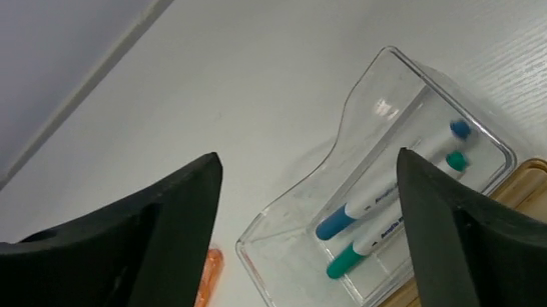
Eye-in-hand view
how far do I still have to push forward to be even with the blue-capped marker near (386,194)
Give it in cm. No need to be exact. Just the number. 4
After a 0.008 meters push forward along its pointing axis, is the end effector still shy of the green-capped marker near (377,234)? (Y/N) Y
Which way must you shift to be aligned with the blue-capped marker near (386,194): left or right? right
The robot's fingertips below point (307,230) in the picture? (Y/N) N
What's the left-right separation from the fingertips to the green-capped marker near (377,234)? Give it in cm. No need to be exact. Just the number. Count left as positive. -4
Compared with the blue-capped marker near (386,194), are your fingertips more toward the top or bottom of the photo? top
